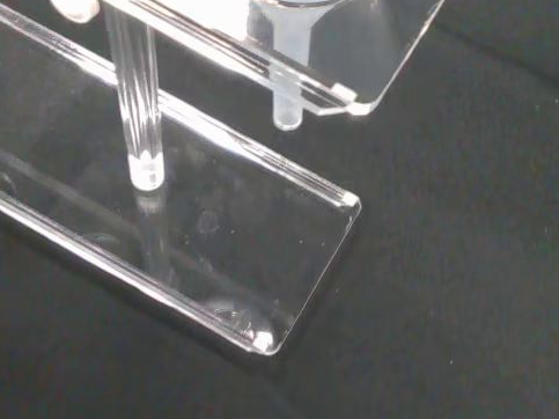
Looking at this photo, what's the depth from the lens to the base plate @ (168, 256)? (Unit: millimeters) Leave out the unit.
343

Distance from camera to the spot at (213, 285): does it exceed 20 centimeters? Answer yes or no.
yes

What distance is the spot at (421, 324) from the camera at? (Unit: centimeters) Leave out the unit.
34.3

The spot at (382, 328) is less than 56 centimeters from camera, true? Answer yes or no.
yes

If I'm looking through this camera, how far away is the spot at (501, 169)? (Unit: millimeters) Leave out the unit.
389

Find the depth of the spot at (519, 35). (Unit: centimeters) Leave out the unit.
43.6

